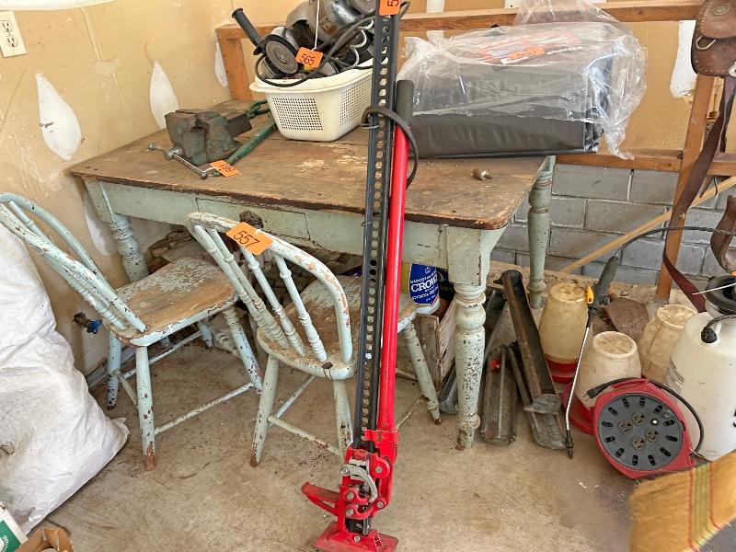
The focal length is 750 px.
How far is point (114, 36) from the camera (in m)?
2.372
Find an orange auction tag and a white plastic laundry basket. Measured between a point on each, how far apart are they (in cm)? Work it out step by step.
Orange auction tag: at (249, 237), depth ≈ 165.1 cm
White plastic laundry basket: at (318, 105), depth ≈ 221.2 cm
Offset in the image plane ≈ 43.7 cm
Depth offset = 221.2 - 165.1 = 56.1 cm
Distance = sqrt(offset in the image plane^2 + depth offset^2) = sqrt(43.7^2 + 56.1^2) = 71.1 cm
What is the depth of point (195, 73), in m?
2.689
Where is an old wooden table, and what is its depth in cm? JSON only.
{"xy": [337, 209], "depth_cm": 190.1}
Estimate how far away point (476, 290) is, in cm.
188.0
